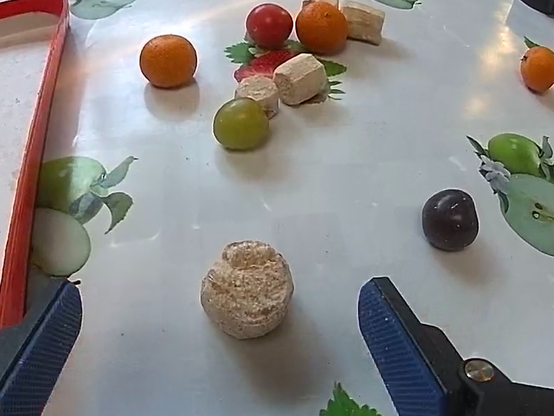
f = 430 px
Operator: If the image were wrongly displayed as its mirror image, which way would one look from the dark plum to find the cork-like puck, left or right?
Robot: Right.
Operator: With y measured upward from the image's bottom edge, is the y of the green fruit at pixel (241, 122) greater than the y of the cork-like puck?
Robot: Yes.
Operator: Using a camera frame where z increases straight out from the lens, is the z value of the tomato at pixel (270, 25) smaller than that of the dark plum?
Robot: No.
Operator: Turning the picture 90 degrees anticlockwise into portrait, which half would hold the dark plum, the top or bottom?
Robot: Top.
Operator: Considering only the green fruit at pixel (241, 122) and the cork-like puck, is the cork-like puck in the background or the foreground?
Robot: The foreground.
